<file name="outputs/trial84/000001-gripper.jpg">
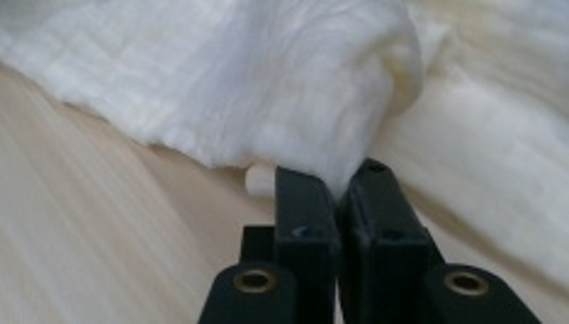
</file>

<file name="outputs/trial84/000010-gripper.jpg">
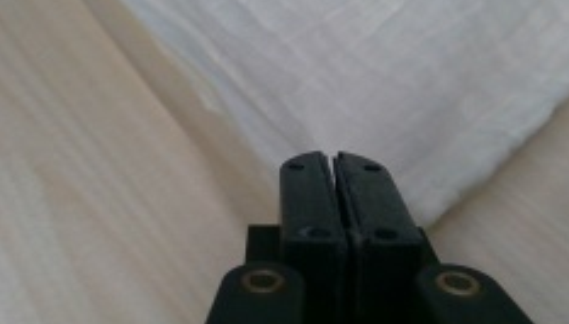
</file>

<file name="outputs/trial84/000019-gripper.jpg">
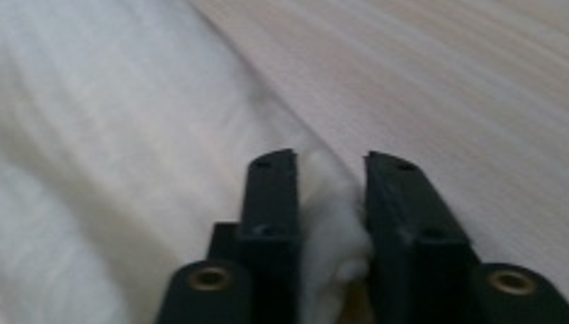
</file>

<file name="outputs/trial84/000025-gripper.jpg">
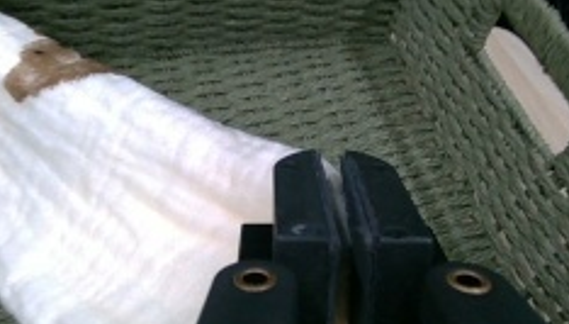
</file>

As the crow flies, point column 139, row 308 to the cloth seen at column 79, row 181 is 0.045 metres.
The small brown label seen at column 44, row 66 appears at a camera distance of 0.161 metres.
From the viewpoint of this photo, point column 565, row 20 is 1.321 metres away.
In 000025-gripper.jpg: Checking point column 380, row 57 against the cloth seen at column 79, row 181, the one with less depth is the cloth seen at column 79, row 181.
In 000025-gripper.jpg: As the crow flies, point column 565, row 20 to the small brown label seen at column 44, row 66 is 1.432 metres.
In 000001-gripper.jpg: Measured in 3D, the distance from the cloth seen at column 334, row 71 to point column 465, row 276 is 0.059 metres.
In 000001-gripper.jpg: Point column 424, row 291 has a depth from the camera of 0.070 metres.
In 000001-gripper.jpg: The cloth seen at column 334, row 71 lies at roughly 0.117 metres from the camera.
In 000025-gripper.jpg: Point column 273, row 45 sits 0.369 metres from the camera.
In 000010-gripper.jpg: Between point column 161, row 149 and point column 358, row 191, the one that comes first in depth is point column 358, row 191.
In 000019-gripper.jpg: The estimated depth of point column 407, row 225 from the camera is 0.072 metres.
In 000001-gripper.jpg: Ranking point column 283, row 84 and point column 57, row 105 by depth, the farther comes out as point column 57, row 105.
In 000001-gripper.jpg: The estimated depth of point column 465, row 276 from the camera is 0.072 metres.
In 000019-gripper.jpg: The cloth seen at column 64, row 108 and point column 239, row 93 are 0.044 metres apart.
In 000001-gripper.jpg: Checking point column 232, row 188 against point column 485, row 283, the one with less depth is point column 485, row 283.
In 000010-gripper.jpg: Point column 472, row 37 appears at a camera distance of 0.150 metres.
